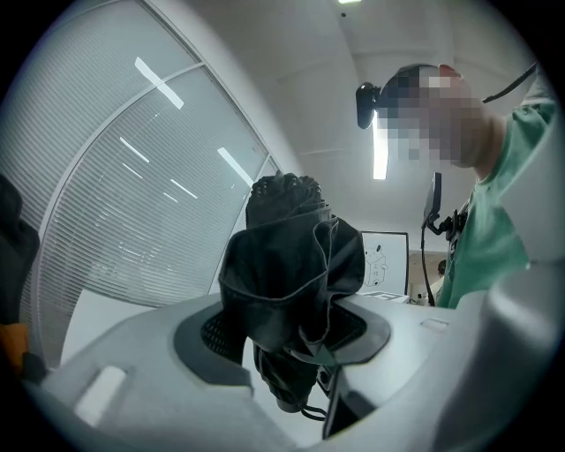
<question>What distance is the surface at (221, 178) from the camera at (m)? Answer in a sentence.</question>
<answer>From the lens, the surface at (221, 178) is about 0.951 metres away.</answer>
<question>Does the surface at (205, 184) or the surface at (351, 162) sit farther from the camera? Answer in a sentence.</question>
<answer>Given the surface at (205, 184) and the surface at (351, 162), the farther one from the lens is the surface at (351, 162).</answer>
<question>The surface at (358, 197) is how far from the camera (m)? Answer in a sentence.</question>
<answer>The estimated depth of the surface at (358, 197) from the camera is 2.561 metres.</answer>
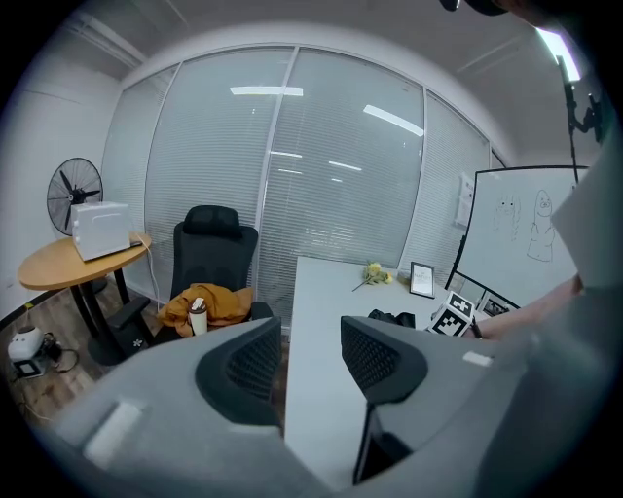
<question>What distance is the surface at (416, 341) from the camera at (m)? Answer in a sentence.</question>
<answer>From the lens, the surface at (416, 341) is about 0.052 metres away.</answer>
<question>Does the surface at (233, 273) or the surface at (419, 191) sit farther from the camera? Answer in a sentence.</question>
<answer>Given the surface at (233, 273) and the surface at (419, 191), the farther one from the lens is the surface at (419, 191).</answer>
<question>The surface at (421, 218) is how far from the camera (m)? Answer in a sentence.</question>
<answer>The estimated depth of the surface at (421, 218) from the camera is 1.006 metres.</answer>
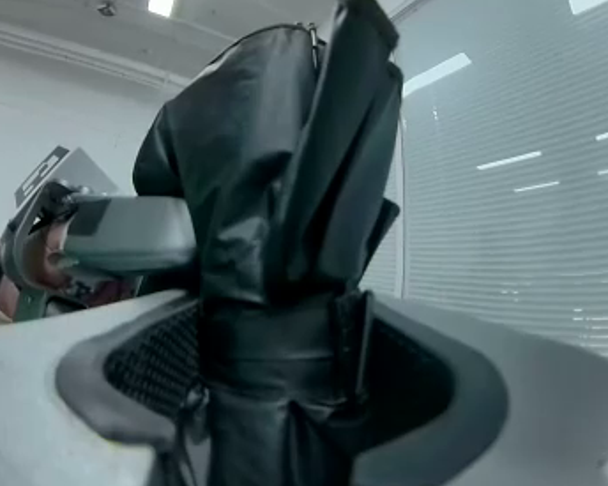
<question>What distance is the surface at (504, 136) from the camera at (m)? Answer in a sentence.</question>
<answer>From the lens, the surface at (504, 136) is about 0.702 metres away.</answer>
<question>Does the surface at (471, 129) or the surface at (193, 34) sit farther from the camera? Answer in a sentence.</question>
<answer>Given the surface at (471, 129) and the surface at (193, 34), the farther one from the lens is the surface at (193, 34).</answer>
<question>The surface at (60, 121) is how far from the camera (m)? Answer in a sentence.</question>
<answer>The estimated depth of the surface at (60, 121) from the camera is 2.027 metres.</answer>
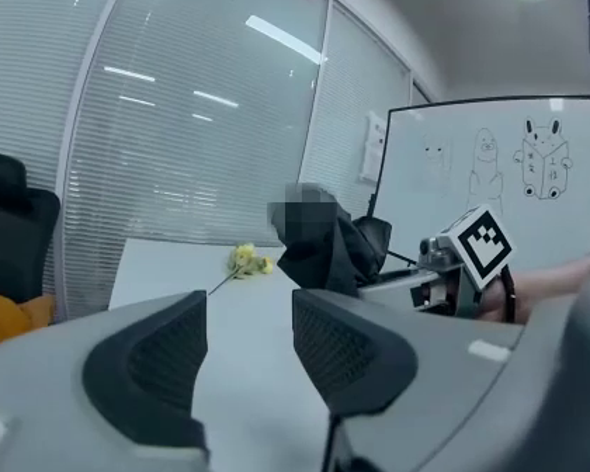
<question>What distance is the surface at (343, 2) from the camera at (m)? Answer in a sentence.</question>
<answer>From the lens, the surface at (343, 2) is about 0.937 metres away.</answer>
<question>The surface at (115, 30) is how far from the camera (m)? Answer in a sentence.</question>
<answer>The estimated depth of the surface at (115, 30) from the camera is 0.384 metres.</answer>
